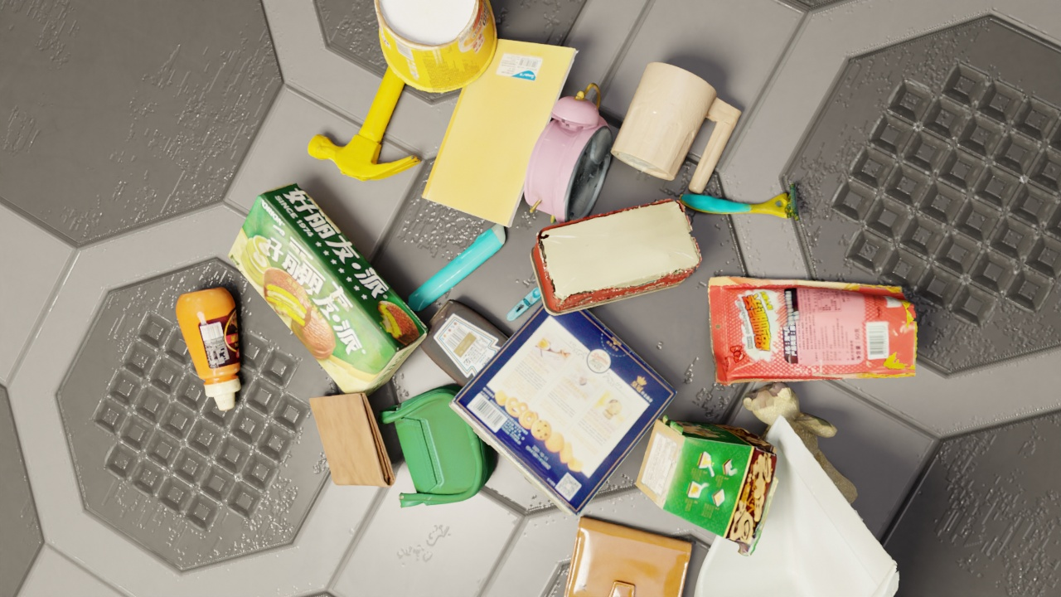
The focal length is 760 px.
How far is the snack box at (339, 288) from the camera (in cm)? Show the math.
Edge pixels: (251, 208), (395, 372)
Actual span: about 25.2 cm
Apparent span = sqrt((395 - 251)^2 + (372 - 208)^2) = 218 px
Depth = focal length * actual span / apparent span = 760 * 25.2 / 218 = 87.9 cm
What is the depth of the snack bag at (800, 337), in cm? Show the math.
Edge pixels: (709, 330), (916, 322)
Actual span: about 22.5 cm
Apparent span = sqrt((916 - 709)^2 + (330 - 322)^2) = 207 px
Depth = focal length * actual span / apparent span = 760 * 22.5 / 207 = 82.6 cm
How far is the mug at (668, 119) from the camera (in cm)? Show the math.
Edge pixels: (699, 76), (654, 177)
Actual span: about 12.3 cm
Apparent span = sqrt((699 - 654)^2 + (177 - 76)^2) = 111 px
Depth = focal length * actual span / apparent span = 760 * 12.3 / 111 = 84.2 cm
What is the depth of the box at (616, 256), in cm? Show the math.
Edge pixels: (535, 276), (694, 236)
Actual span: about 17.7 cm
Apparent span = sqrt((694 - 535)^2 + (276 - 236)^2) = 164 px
Depth = focal length * actual span / apparent span = 760 * 17.7 / 164 = 82.0 cm
